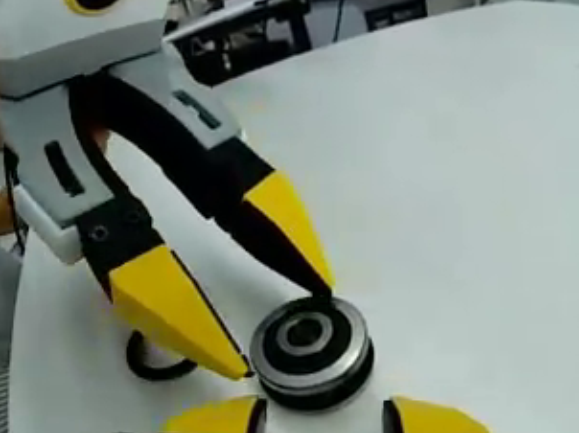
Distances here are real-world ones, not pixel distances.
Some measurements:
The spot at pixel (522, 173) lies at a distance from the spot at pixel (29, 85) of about 25.0 cm.
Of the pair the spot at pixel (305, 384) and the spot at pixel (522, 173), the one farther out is the spot at pixel (522, 173).
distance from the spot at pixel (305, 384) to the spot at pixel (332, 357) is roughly 1.2 cm
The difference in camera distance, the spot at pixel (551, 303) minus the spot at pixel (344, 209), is -9.2 cm.
